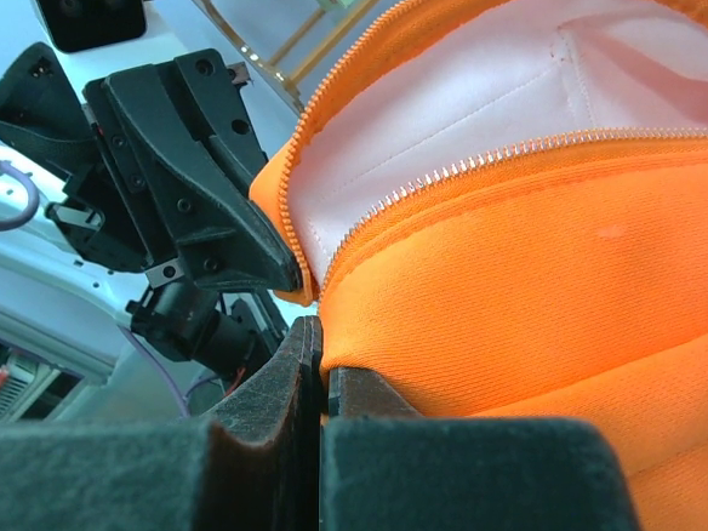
**Question:** Tell me the distance between the camera and pixel (97, 126). (in mm) Return JSON.
**Answer:** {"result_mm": 210}

**Question:** Which is further into the scene, pixel (144, 109) or pixel (405, 53)? Return JSON.
**Answer:** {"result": "pixel (144, 109)"}

**Question:** is pixel (435, 12) behind pixel (126, 181) depth-wise
Return JSON.
**Answer:** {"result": false}

**Question:** Say which is more distant from the camera: pixel (687, 149) or pixel (220, 153). Return JSON.
**Answer:** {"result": "pixel (220, 153)"}

